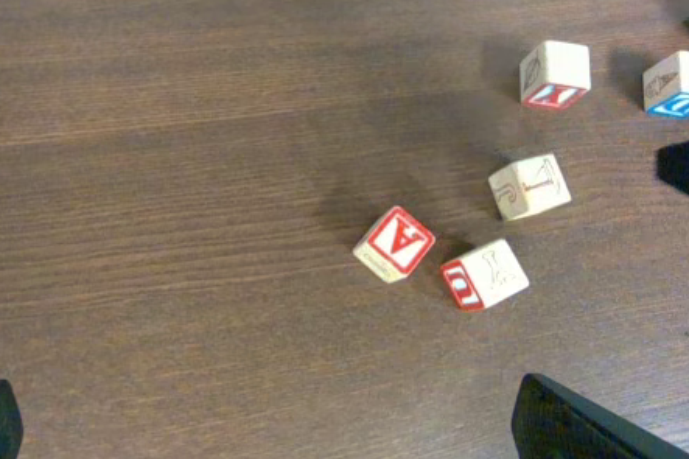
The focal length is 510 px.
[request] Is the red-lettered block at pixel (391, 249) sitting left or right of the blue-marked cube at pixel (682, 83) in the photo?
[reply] left
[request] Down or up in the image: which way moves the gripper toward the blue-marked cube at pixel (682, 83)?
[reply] up
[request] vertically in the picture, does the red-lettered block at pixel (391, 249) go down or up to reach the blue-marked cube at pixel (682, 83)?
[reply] up
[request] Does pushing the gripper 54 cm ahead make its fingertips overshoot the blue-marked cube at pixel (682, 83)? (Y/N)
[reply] Y
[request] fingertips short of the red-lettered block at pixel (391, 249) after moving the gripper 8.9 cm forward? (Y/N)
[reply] Y
